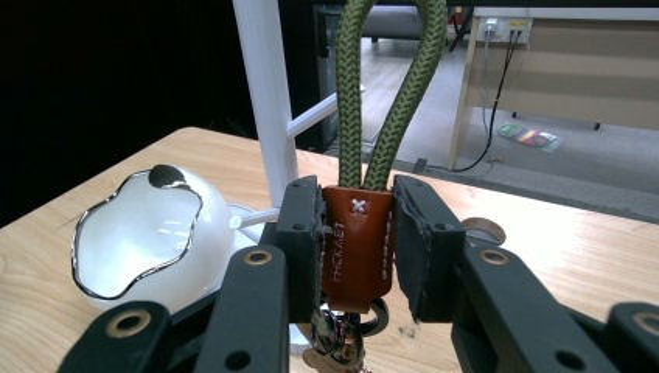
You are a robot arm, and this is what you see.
### Estimate the distance that separates point (605, 237) and the green-looped keychain at (356, 240).
~39.5cm.

### How far into the scene is the green-looped keychain at (356, 240), counting from the camera?
~9.2cm.

### what is distance of point (31, 149) to the camera
~98.3cm.

### Is point (227, 246) nearer to the point the photo was taken from than point (418, 170)? Reply YES or NO.
YES.

